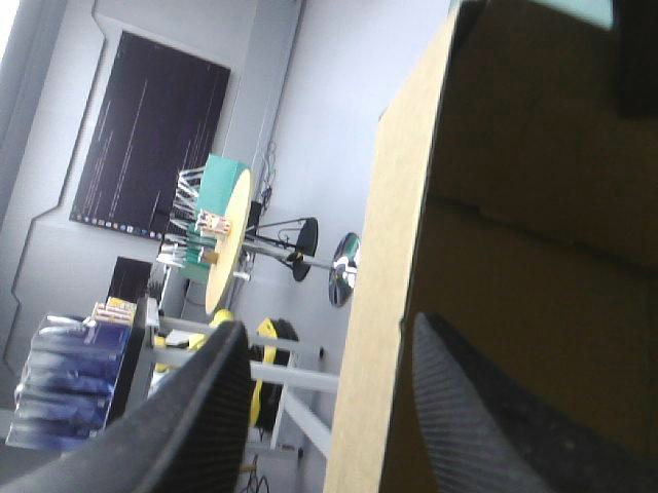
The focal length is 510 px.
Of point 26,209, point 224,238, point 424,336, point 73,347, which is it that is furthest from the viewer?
point 26,209

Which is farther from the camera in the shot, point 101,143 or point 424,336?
point 101,143

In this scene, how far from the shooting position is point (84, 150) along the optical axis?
6113 mm

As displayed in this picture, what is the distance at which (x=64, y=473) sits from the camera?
0.063m

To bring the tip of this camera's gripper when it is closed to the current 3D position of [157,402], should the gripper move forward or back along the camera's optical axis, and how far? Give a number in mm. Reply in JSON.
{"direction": "back", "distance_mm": 38}

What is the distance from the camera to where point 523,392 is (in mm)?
83

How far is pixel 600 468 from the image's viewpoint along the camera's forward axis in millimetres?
61

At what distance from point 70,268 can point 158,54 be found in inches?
110.63

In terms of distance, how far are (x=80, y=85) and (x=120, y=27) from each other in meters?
0.873

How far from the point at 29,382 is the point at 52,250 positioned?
13.394ft

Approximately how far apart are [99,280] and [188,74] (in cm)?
277.7

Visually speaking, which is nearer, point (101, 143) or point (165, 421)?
point (165, 421)

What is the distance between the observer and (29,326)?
590.1cm

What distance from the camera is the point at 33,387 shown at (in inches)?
93.47

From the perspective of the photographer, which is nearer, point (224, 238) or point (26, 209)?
point (224, 238)

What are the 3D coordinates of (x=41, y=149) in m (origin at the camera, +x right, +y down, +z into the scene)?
(-3.305, -0.841, 5.992)

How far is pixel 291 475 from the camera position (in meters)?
3.485

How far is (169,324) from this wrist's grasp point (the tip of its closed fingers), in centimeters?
341.9

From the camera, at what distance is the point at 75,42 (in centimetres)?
610.2

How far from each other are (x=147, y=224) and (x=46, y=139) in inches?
58.64

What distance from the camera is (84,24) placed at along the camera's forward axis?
6152mm

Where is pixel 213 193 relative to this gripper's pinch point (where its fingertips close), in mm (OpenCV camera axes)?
(-928, -262, 4099)

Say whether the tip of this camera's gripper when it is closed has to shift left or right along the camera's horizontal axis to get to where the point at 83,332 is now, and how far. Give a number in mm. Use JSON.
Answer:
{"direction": "left", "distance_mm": 1183}

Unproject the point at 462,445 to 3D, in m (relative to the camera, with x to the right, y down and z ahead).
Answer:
(0.023, 0.037, 0.085)

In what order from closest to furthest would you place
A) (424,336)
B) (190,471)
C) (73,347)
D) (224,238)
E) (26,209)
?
(190,471), (424,336), (73,347), (224,238), (26,209)

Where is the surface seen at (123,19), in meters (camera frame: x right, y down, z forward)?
(-2.447, -2.470, 6.249)

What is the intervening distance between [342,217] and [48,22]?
4514mm
